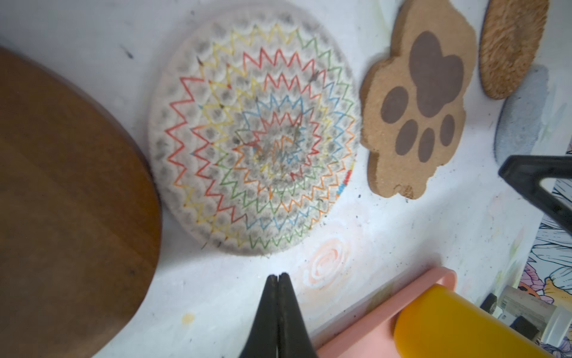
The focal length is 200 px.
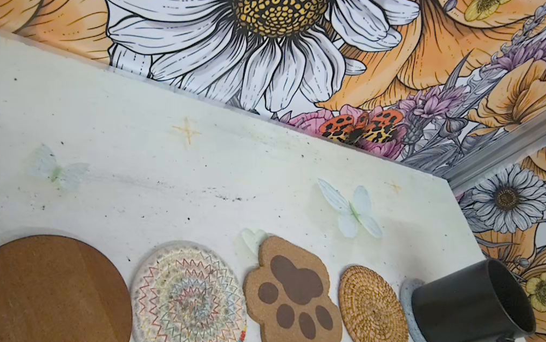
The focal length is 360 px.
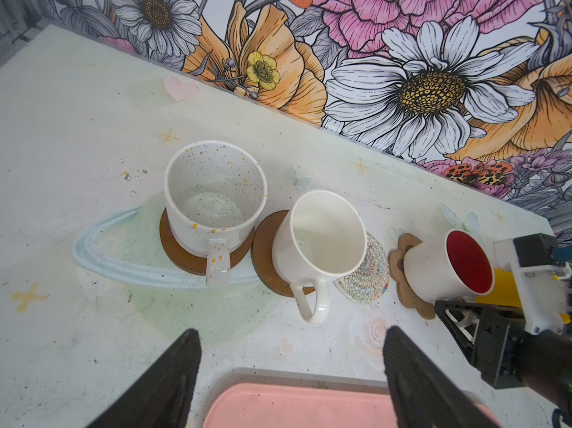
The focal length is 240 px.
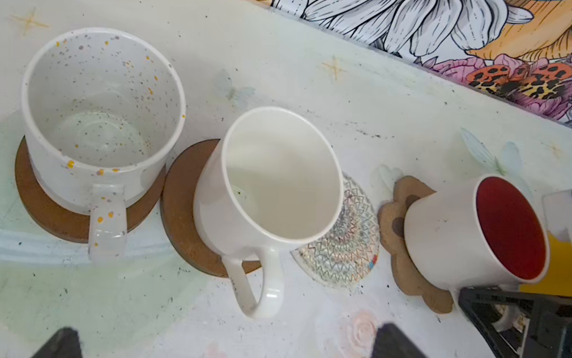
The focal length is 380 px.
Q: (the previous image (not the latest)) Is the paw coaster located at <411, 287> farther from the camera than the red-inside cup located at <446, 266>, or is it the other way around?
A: the paw coaster
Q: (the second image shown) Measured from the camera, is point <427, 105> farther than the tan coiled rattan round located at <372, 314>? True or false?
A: true
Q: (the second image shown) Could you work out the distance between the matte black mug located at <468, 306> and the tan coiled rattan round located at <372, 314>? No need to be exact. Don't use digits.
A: one hundred four millimetres
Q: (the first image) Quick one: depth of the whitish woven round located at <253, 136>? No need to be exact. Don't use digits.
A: eighty-seven millimetres
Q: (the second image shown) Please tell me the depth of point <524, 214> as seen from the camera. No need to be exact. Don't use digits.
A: seven hundred twenty millimetres
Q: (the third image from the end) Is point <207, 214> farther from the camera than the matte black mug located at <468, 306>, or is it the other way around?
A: the matte black mug located at <468, 306>
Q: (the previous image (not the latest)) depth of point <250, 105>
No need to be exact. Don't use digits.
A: four hundred nineteen millimetres
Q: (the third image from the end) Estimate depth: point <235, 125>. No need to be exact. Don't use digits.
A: four hundred fifty-seven millimetres
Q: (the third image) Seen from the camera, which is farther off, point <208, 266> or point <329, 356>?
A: point <329, 356>
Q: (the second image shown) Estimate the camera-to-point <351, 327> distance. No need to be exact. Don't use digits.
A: three hundred eighty-seven millimetres
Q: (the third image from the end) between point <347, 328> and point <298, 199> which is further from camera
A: point <298, 199>
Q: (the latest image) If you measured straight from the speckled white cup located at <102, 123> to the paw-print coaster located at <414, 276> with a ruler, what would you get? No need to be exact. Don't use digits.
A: three hundred fifteen millimetres
